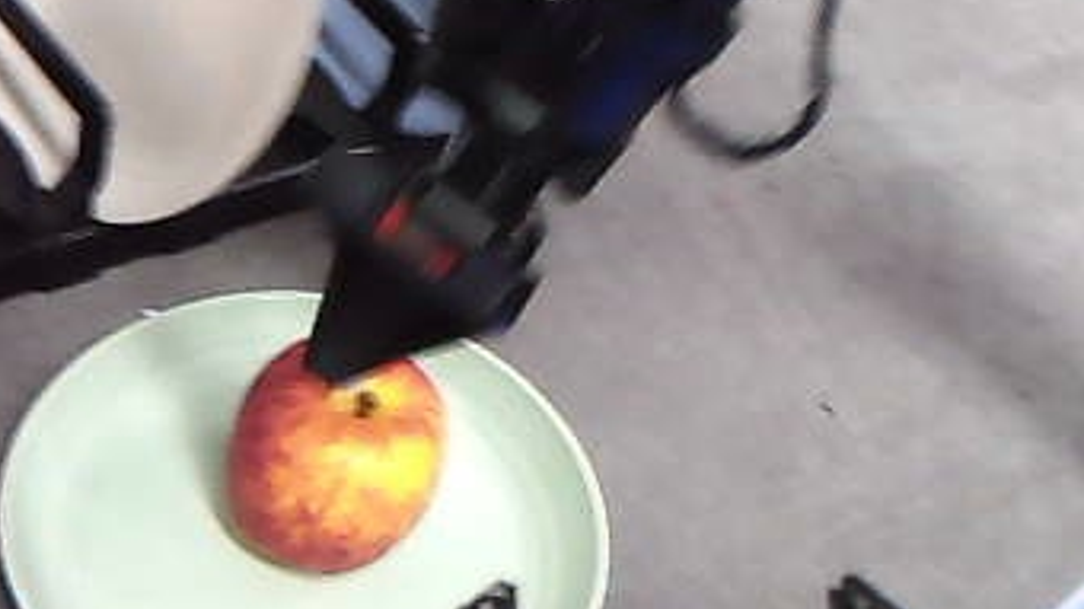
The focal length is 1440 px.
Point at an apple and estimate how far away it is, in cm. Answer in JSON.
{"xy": [329, 460], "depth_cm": 45.7}
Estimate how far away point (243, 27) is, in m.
0.532
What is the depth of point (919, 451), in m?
0.648
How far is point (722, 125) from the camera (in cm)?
76.8
